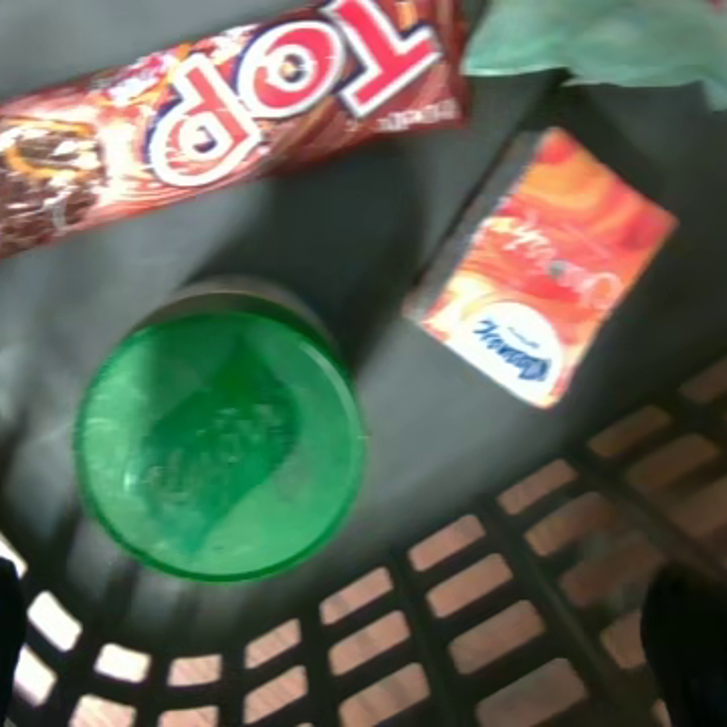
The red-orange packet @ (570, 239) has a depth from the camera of 19.7 cm.
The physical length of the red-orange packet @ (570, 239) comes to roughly 7.1 cm.
